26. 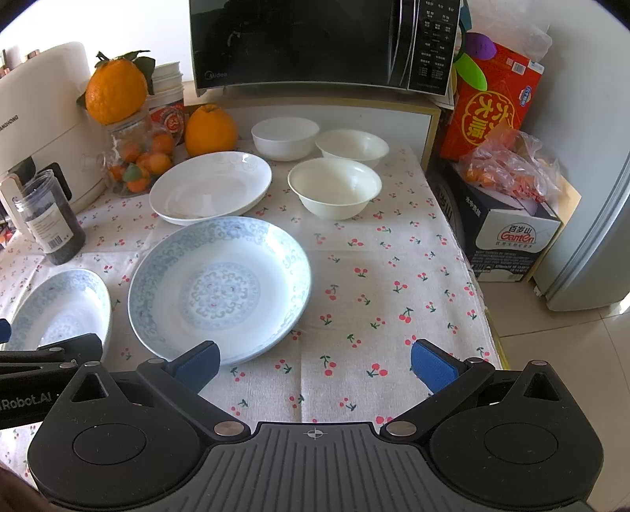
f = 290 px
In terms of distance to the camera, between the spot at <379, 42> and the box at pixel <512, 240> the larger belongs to the box at pixel <512, 240>.
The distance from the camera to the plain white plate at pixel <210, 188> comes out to 41 centimetres.
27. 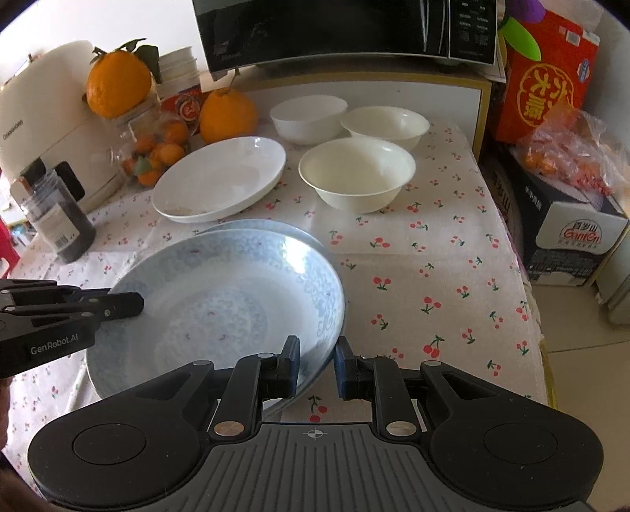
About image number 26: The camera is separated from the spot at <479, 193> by 58 centimetres.
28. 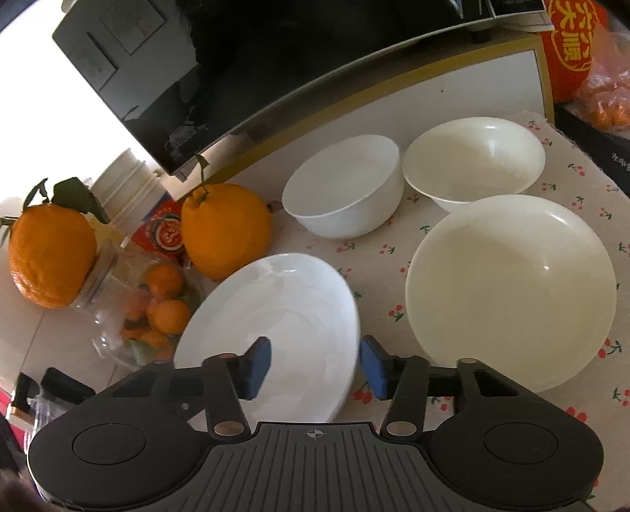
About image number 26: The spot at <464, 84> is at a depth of 52 centimetres.
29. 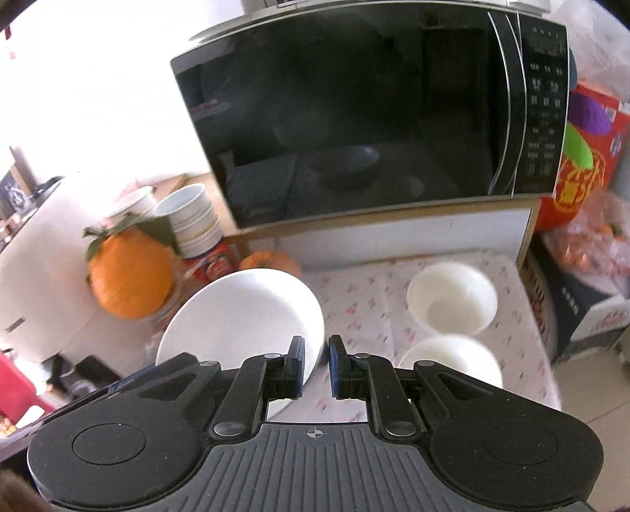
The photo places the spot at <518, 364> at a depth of 29 centimetres.
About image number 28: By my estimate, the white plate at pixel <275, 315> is 24 centimetres from the camera.
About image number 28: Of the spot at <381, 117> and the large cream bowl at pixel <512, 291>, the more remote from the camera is the spot at <381, 117>.
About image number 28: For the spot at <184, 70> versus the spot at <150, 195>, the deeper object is the spot at <150, 195>.
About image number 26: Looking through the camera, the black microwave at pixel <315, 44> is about 38 centimetres away.
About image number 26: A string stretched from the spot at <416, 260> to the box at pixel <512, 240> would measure 46 centimetres.
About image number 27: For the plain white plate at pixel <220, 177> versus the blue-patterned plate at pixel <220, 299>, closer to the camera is the blue-patterned plate.
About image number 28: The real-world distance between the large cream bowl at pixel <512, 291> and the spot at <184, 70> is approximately 32 centimetres.
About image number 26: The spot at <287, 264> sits 30 centimetres from the camera.
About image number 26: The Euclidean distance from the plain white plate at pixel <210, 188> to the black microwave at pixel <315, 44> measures 30 centimetres.
